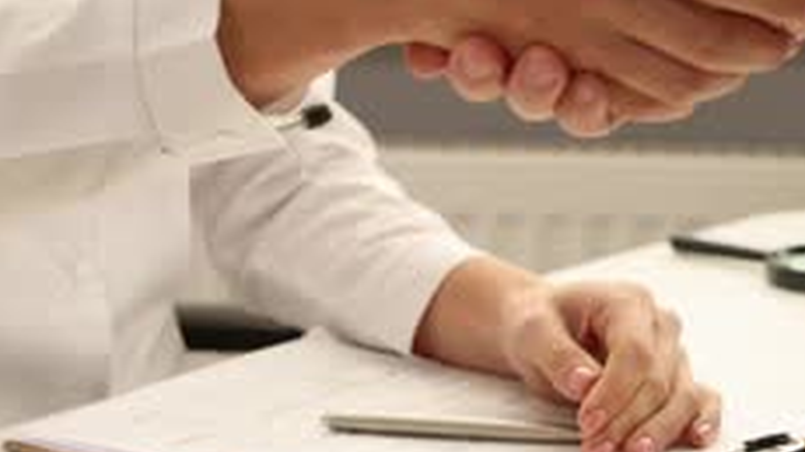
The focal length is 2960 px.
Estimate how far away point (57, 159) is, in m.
1.236
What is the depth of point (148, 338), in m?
1.490
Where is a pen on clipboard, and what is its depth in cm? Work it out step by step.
Pixel: (453, 429)
Edge pixels: (323, 422), (579, 436)
Apparent size = √((579 − 323)² + (436 − 422)²) = 256 px
Physical size ≈ 10.6 cm
Distance from the camera = focal length × physical size / apparent size = 2960 × 10.6 / 256 = 122.6 cm
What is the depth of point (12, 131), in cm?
120.4
